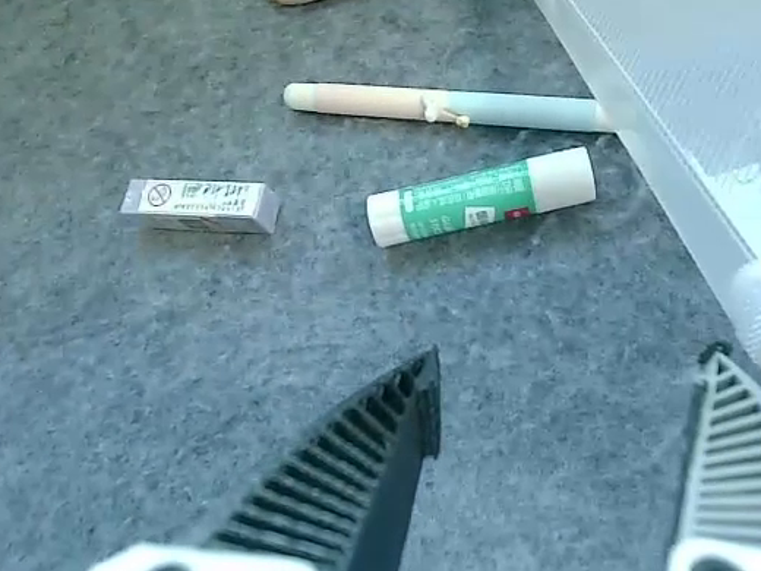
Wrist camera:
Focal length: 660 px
- distance the green glue stick @ (548, 182) and the beige-and-pale-blue pen @ (466, 109)
- 0.047 m
- Grasp planning: width of the green glue stick @ (548, 182)?
- 0.018 m
- How far does the green glue stick @ (548, 182) extend at its longest?
- 0.077 m
- camera to the beige-and-pale-blue pen @ (466, 109) distance pls
- 0.248 m
